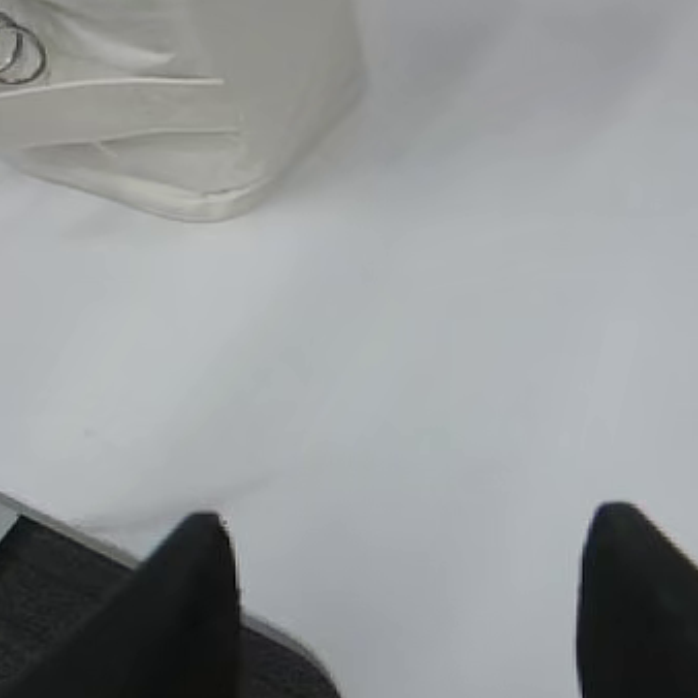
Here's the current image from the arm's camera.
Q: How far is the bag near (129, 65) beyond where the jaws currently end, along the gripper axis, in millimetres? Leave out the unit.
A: 319
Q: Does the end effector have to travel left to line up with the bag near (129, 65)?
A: yep
